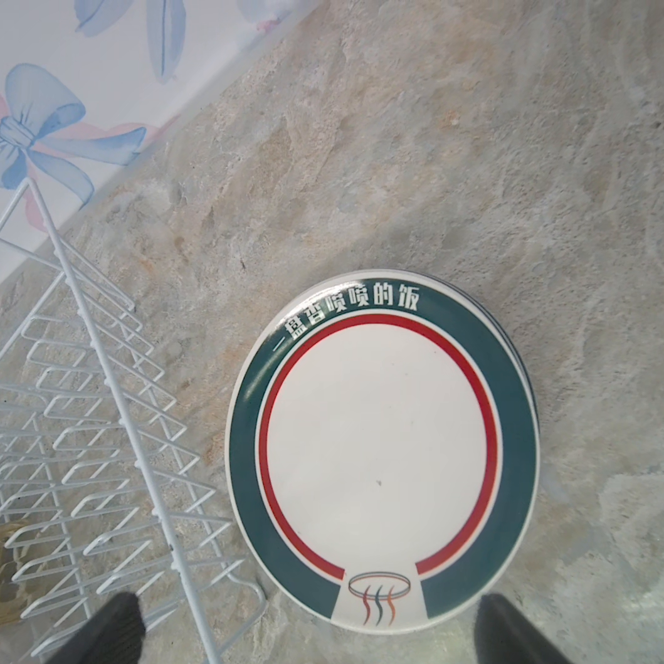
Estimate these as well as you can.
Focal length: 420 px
How far is the top plate seen at x=384, y=442 away from the dish rack seen at x=36, y=437, in cm? Roughly is fine. Reply in plain English. Answer: Somewhere around 39 centimetres.
Find the true width of the top plate. Report lengths in cm. Roughly is fine. Reply in plain English. Answer: roughly 18 centimetres
Which has more distance from the camera: the dish rack or the top plate? Reply in plain English. Answer: The dish rack.
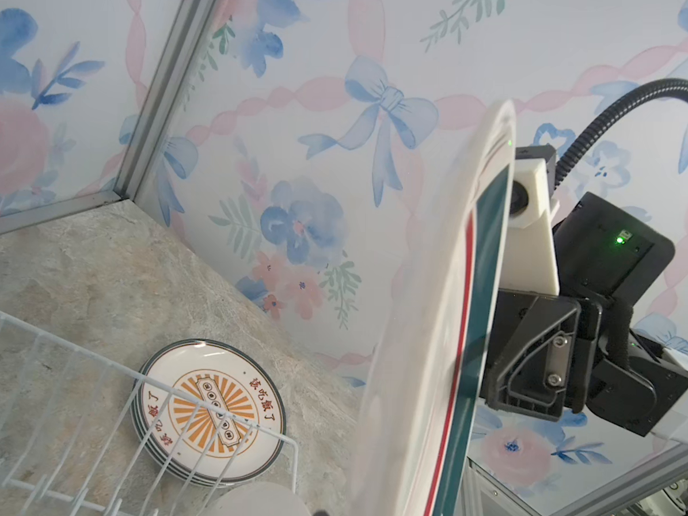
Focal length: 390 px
Find the true width of the plate seen at x=207, y=369. Report lengths in cm. Roughly is fine. Reply in plain English. Answer: roughly 17 centimetres
